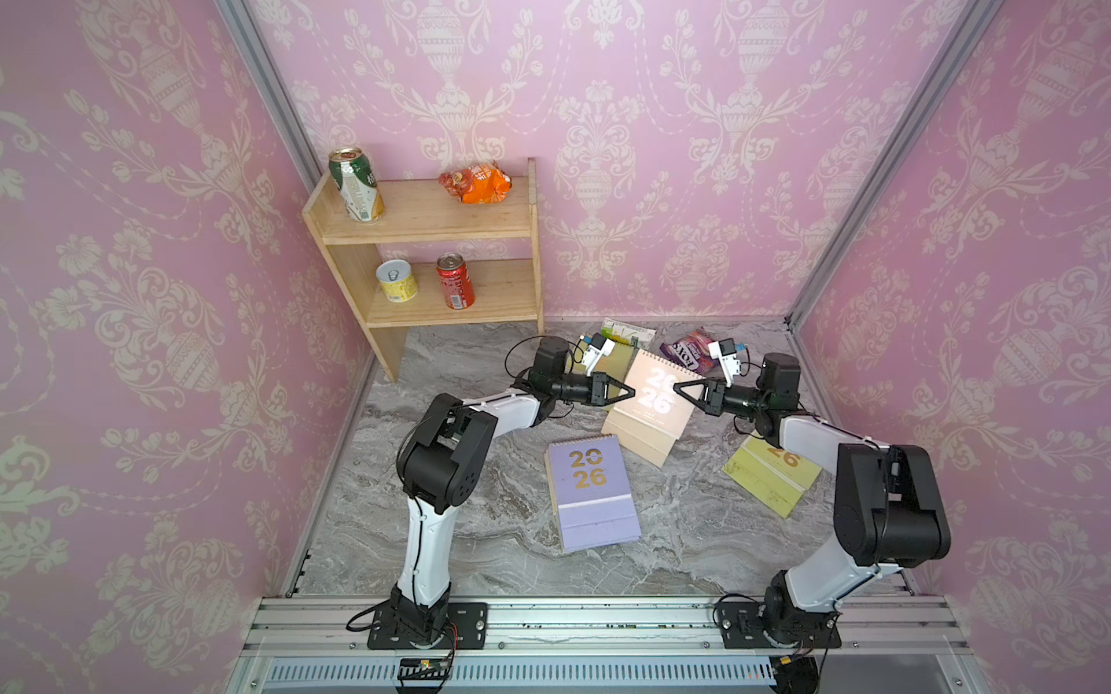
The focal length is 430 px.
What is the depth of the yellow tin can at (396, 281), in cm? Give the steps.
Endpoints: (391, 259), (401, 303)
Actual size: about 10.4 cm
Apparent size = sqrt((401 - 391)^2 + (303 - 259)^2) = 45 px
Distance = focal length * actual size / apparent size = 430 * 10.4 / 45 = 99.4 cm
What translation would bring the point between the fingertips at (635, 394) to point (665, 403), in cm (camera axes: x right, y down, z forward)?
6.1, 2.0, -0.3
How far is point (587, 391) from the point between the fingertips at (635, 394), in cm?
10.8
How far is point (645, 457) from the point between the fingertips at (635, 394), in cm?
14.6
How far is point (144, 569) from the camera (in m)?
0.575
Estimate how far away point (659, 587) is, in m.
0.799
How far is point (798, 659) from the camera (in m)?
0.722
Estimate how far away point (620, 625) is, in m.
0.768
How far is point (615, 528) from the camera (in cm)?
82.8
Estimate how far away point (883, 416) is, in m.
0.931
